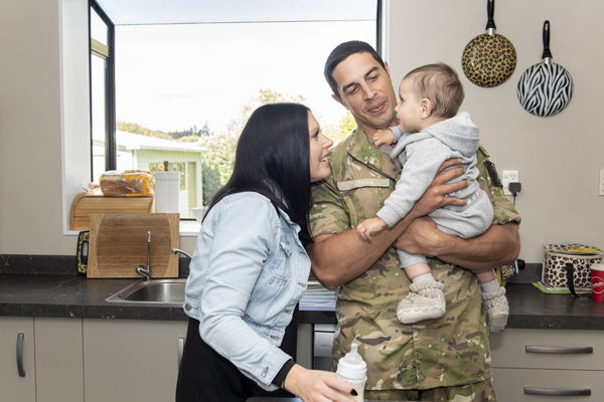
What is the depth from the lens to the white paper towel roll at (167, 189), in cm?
240.0
